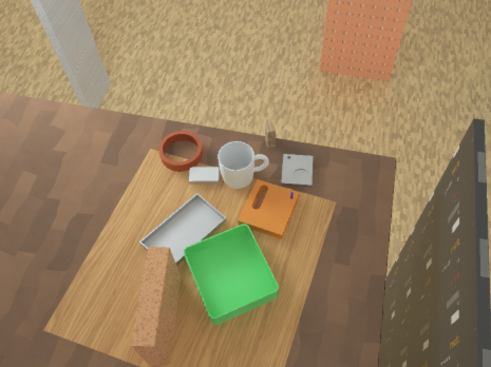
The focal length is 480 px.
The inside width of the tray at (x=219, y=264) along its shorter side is 12.7 centimetres.
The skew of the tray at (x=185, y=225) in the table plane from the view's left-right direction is 46 deg.
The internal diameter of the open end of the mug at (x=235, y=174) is 7.0 centimetres.
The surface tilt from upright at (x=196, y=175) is 88 deg.
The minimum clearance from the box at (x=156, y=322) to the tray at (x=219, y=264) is 2.0 centimetres.
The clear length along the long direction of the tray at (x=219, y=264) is 14.4 centimetres.
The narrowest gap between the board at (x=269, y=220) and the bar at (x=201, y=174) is 7.5 centimetres.
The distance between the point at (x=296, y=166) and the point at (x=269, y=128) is 9.8 centimetres.
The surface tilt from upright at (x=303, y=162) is 90 deg.
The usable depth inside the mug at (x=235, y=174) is 7.1 centimetres.
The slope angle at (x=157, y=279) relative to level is 1 deg.
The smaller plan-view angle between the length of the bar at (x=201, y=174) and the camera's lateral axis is 0 deg.
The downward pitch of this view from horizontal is 57 deg.
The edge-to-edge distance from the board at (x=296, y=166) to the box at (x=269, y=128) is 3.2 centimetres.
